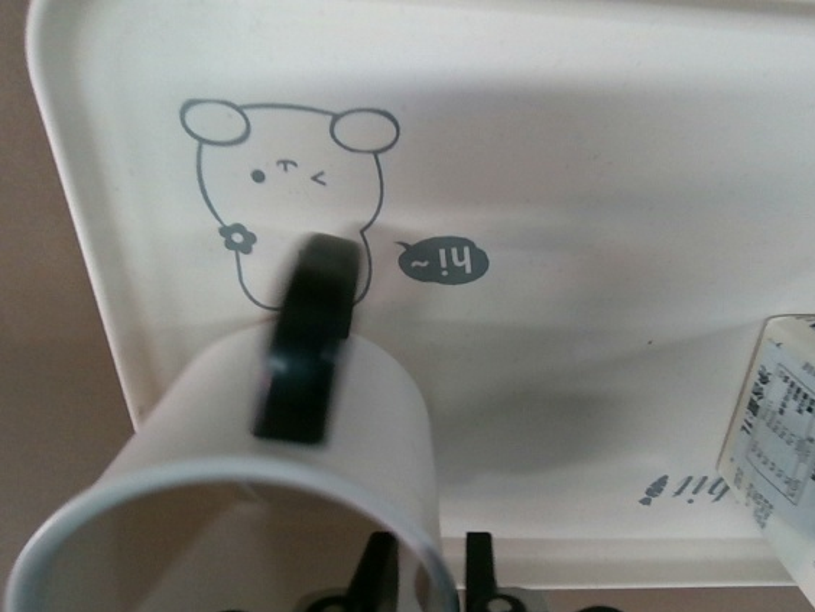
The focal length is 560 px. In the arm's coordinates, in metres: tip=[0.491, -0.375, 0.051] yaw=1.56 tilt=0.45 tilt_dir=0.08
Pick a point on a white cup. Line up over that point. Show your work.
White cup: at (207, 520)
Where the gripper would land: (431, 565)
Gap right in the picture ~ -0.078 m
Gap up in the picture ~ -0.010 m, ignoring height (the point only appears above the landing spot because of the viewpoint)
Picture right, in the arm's axes = (cos(yaw), sin(yaw)) = (cos(1.56), sin(1.56)) = (0.011, 1.000)
Picture up, in the arm's axes = (-sin(yaw), cos(yaw)) = (-1.000, 0.011)
Move = gap right * picture right + gap up * picture up = -0.078 * (0.011, 1.000) + (-0.010) * (-1.000, 0.011) = (0.009, -0.078) m
New position = tip + move = (0.491, -0.375) + (0.009, -0.078) = (0.500, -0.453) m
Length of the move = sqrt(0.009**2 + (-0.078)**2) = 0.079 m
Lined up to begin with (within 0.02 m)? 0.079 >= 0.02, so no
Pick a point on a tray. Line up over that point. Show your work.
Tray: at (585, 191)
Where the gripper would land: (431, 565)
Gap right in the picture ~ 0.051 m
Gap up in the picture ~ 0.093 m
Picture right, in the arm's axes = (cos(yaw), sin(yaw)) = (cos(1.56), sin(1.56)) = (0.011, 1.000)
Picture up, in the arm's axes = (-sin(yaw), cos(yaw)) = (-1.000, 0.011)
Move = gap right * picture right + gap up * picture up = 0.051 * (0.011, 1.000) + 0.093 * (-1.000, 0.011) = (-0.092, 0.052) m
New position = tip + move = (0.491, -0.375) + (-0.092, 0.052) = (0.399, -0.323) m
Length of the move = sqrt((-0.092)**2 + 0.052**2) = 0.106 m
Lined up to begin with (within 0.02 m)? 0.106 >= 0.02, so no
